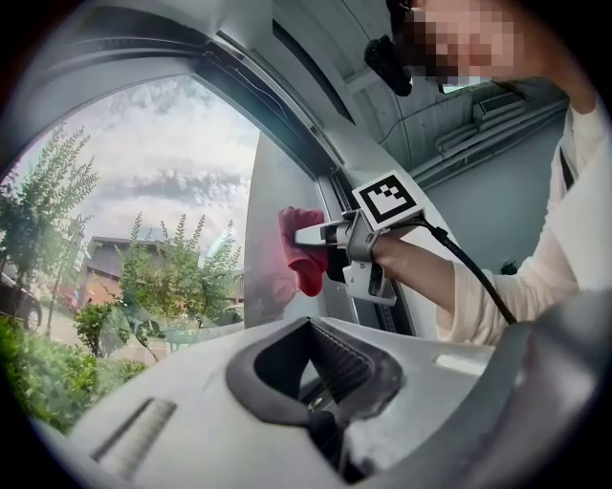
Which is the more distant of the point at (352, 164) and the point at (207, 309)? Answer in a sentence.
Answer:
Comparing the point at (207, 309) and the point at (352, 164), the more distant object is the point at (207, 309).
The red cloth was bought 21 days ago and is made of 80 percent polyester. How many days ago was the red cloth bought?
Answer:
The red cloth was bought 21 days ago.
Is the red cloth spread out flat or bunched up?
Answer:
Bunched up
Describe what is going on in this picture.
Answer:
A person in a light, loose-sleeved top is using a hand-held gripper to press a red cloth against a large window. Outside there are bushes, small trees and a building under a cloudy sky. Part of a pale device with a dark-rimmed opening fills the bottom of the view.
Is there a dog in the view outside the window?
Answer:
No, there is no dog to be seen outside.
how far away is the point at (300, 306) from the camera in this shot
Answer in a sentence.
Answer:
Looking through the camera, the point at (300, 306) is about 54.7 cm away.
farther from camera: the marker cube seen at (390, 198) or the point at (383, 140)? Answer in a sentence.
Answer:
Comparing the marker cube seen at (390, 198) with the point at (383, 140), the object at greater depth is the point at (383, 140).
